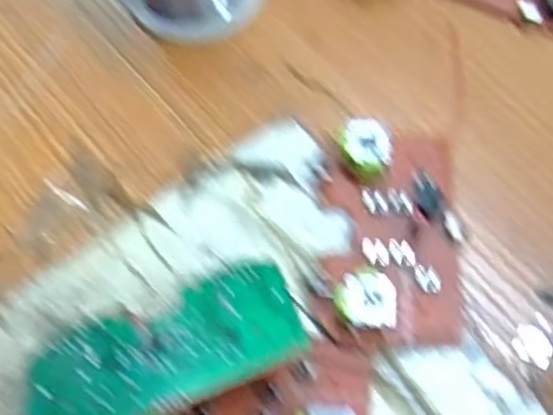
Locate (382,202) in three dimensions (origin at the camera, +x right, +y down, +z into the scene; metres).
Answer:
(0.042, -0.002, 0.276)

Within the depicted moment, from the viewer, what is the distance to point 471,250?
27.0 centimetres

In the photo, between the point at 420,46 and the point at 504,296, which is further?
the point at 420,46

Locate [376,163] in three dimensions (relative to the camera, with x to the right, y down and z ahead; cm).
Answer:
(4.0, -1.8, 28.0)

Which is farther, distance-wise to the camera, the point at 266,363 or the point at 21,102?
the point at 21,102

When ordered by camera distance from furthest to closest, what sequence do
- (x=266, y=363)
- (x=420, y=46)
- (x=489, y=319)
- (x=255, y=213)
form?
(x=420, y=46)
(x=255, y=213)
(x=489, y=319)
(x=266, y=363)

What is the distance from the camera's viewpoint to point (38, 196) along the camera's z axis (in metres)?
0.296

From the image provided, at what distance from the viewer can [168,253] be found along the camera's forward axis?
27.8cm

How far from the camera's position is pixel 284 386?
0.814 feet

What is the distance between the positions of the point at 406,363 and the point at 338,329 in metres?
0.028

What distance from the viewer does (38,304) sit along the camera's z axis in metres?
0.277

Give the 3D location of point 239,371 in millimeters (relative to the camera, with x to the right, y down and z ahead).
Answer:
(-11, 51, 222)

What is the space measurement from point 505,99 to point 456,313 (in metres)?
0.102

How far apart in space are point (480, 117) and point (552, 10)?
67mm

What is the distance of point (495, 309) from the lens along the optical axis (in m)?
0.259

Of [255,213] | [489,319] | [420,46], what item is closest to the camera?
[489,319]

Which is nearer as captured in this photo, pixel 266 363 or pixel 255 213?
pixel 266 363

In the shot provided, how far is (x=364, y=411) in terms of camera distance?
0.798ft

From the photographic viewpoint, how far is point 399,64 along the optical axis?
31.1cm

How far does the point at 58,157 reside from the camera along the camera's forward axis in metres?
0.304

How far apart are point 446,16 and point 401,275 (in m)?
0.130

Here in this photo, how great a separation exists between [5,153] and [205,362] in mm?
136

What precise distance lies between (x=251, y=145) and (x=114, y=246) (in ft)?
0.223
